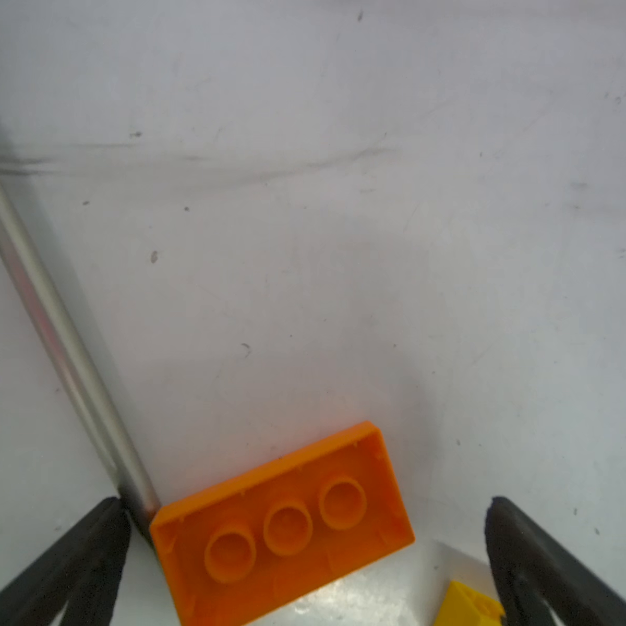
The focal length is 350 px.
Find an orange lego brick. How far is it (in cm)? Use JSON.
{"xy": [281, 528], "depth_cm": 9.2}
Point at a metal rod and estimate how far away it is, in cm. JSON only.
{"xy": [13, 244], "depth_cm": 9.6}
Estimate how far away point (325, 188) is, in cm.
10.9
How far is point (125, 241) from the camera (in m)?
0.10
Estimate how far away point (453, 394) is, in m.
0.11
